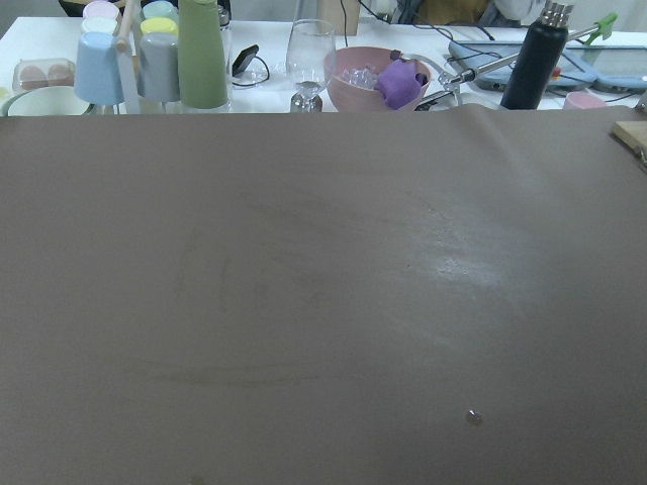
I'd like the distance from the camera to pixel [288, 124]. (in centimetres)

Looks like 65.5cm.

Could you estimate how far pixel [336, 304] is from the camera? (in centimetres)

The camera is 43.1cm from pixel [336, 304].

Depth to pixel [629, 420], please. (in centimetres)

Its depth is about 37.2cm.

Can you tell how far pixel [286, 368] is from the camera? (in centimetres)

It's 37.8cm away.

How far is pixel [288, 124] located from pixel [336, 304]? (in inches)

About 12.7in apart.

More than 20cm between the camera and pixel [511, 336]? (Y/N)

Y

